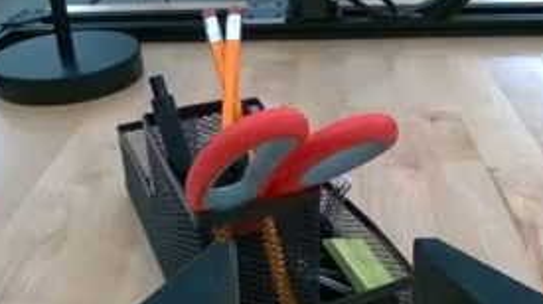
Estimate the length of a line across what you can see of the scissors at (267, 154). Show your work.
True size ≈ 6.9 cm
Edge pixels: (188, 175), (394, 122)
Apparent size = √((394 − 188)² + (175 − 122)²) = 213 px
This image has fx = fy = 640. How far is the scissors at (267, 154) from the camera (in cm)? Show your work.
Depth = focal length × true size ÷ apparent size = 640 × 6.9 ÷ 213 = 20.7 cm
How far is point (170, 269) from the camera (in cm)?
33.0
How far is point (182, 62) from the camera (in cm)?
67.1
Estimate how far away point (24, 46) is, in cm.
66.0
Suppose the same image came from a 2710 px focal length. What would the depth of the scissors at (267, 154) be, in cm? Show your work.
Depth = focal length × true size ÷ apparent size = 2710 × 6.9 ÷ 213 = 87.8 cm
